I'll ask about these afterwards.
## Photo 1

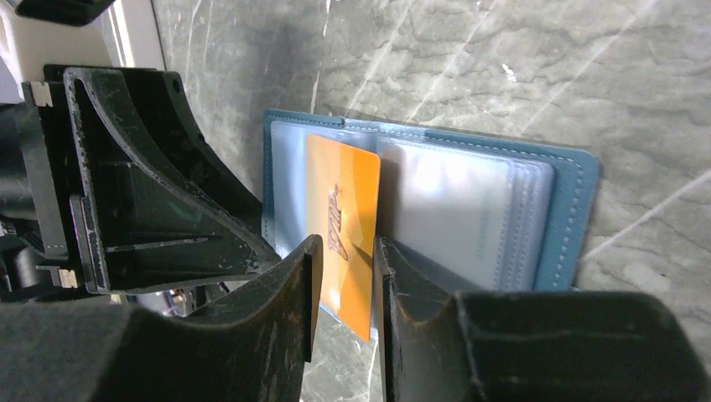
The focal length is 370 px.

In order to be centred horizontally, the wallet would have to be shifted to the left.
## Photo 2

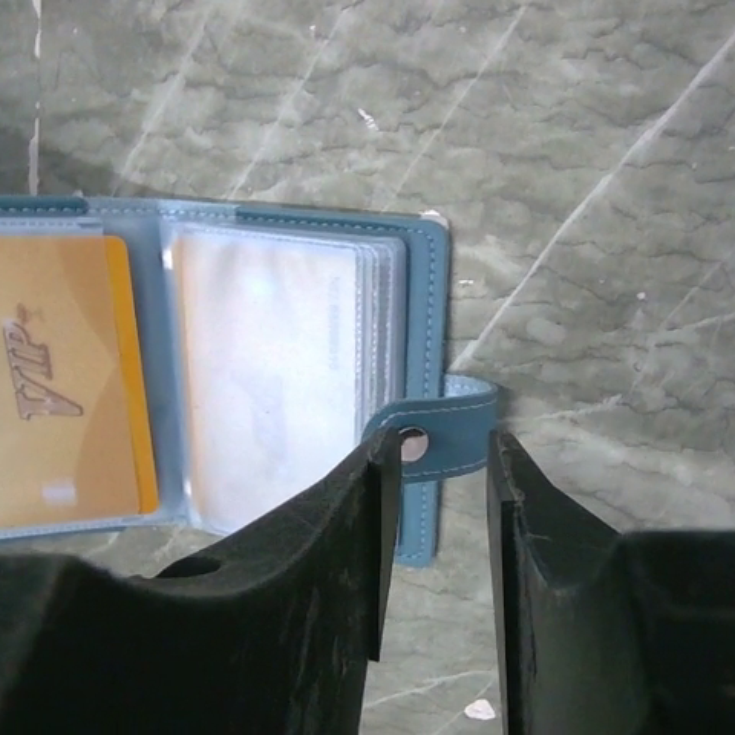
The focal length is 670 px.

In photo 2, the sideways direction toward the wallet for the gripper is left.
